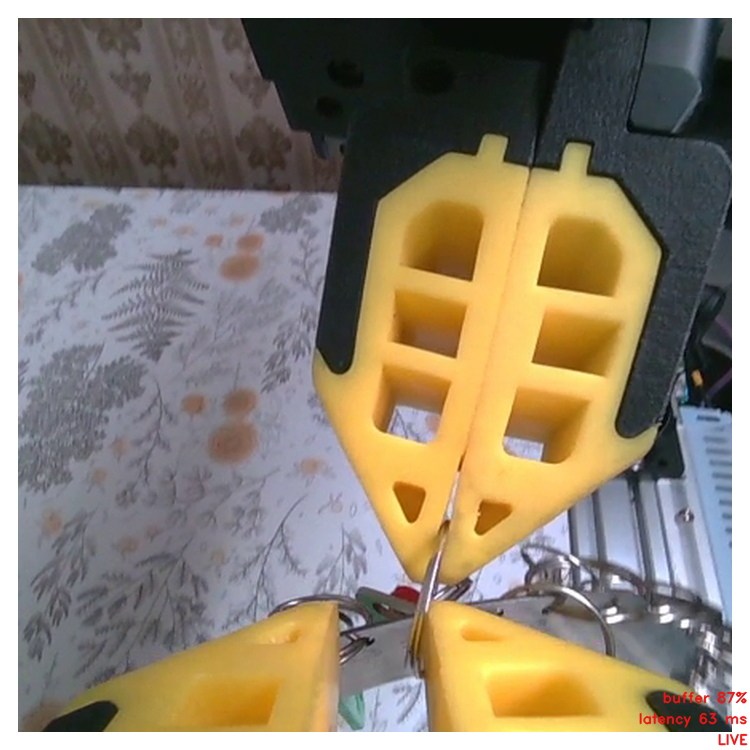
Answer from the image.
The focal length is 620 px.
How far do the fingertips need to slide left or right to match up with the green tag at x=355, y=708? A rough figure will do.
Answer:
left: 1 cm
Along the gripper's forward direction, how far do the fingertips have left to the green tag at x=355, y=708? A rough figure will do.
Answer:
18 cm
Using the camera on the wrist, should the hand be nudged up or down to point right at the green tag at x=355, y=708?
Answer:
down
